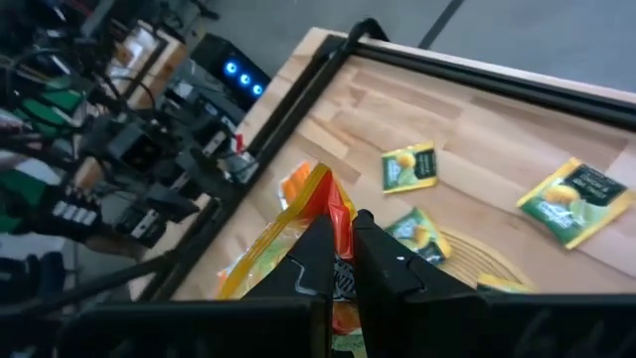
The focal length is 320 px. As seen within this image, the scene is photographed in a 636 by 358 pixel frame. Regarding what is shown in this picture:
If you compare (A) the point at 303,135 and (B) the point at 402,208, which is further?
(A) the point at 303,135

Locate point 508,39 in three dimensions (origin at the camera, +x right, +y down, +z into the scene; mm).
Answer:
(861, -612, 1434)

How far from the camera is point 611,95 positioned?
0.327m

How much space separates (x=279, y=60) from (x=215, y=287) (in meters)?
2.265

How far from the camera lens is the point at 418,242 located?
1.287 feet

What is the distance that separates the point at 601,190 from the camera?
31.0 centimetres

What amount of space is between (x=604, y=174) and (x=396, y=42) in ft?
5.654

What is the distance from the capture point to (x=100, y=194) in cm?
155.8

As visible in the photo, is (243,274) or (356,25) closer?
(243,274)

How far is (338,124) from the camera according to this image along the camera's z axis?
0.574m

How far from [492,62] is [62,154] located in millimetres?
2011

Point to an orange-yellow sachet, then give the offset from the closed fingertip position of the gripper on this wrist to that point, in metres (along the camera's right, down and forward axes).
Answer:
[297, 215], offset (-0.017, -0.005, 0.000)

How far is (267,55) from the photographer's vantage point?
8.886 ft

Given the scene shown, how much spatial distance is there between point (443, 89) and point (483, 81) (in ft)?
0.186

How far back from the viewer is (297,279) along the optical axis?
0.209 feet

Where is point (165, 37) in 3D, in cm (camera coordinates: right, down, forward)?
(-70.1, -64.6, 149.6)

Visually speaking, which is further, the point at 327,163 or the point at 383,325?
the point at 327,163

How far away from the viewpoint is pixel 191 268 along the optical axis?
65.1 cm
